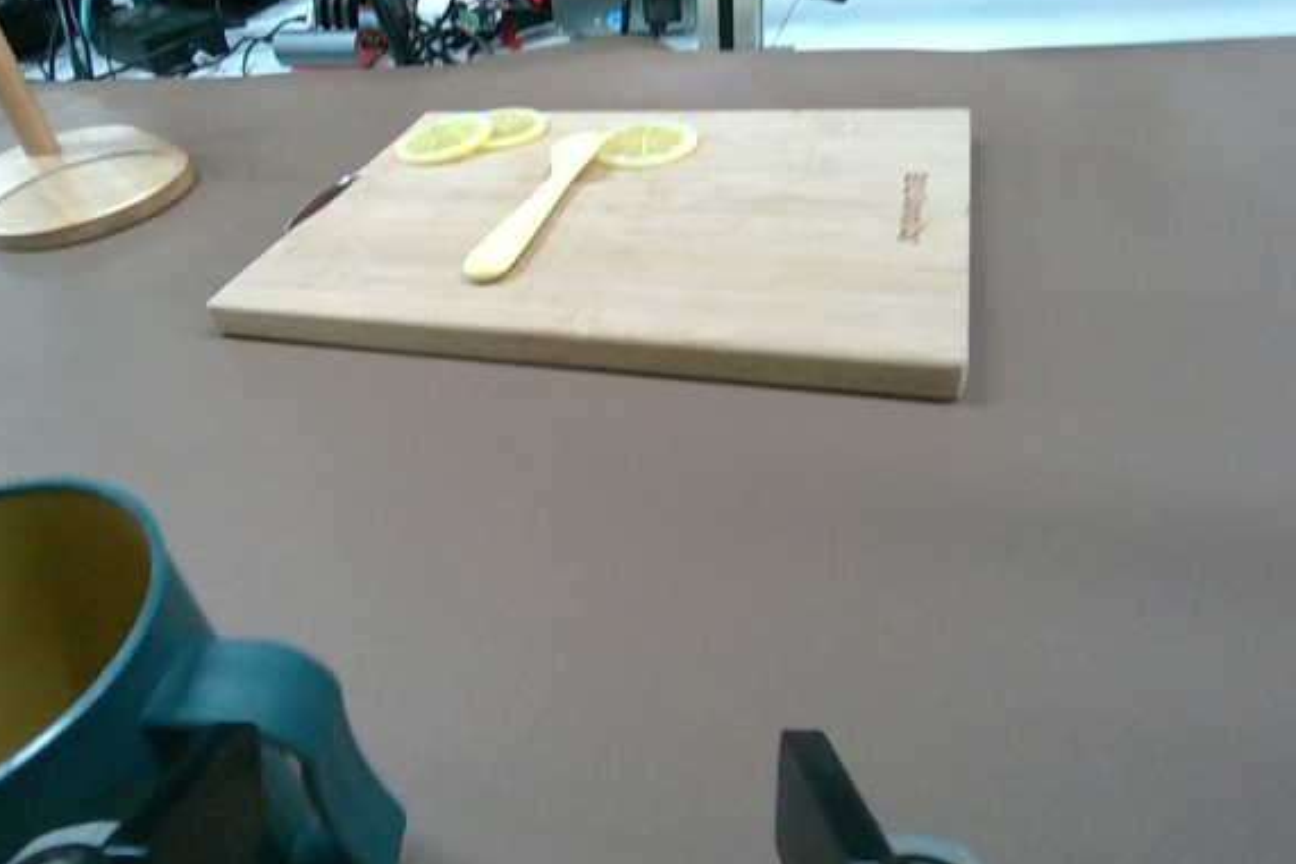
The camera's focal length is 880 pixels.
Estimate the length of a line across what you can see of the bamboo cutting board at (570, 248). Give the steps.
Physical span ≈ 32.8 cm
Edges: (276, 244), (968, 254)
Span in pixels = sqrt((968 - 276)^2 + (254 - 244)^2) = 692 px
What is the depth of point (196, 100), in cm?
74.1
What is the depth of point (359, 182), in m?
0.498
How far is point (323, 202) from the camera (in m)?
0.498
